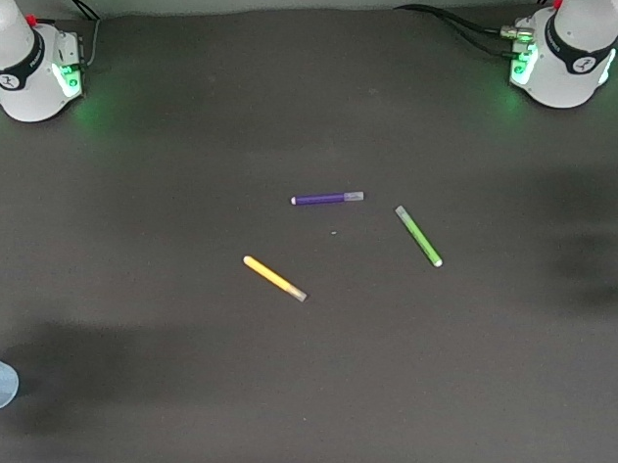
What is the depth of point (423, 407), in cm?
104.0
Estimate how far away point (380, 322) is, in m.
1.092
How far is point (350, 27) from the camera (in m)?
1.307
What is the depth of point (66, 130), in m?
1.261
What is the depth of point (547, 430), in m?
1.015
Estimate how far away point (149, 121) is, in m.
1.259
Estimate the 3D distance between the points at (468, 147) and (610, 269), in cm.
33.4
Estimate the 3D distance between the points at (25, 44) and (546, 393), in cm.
107.6
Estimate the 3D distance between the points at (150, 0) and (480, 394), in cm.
102.3
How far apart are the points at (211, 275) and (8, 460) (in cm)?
45.1
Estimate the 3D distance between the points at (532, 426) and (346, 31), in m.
0.844
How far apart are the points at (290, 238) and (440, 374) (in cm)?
35.6
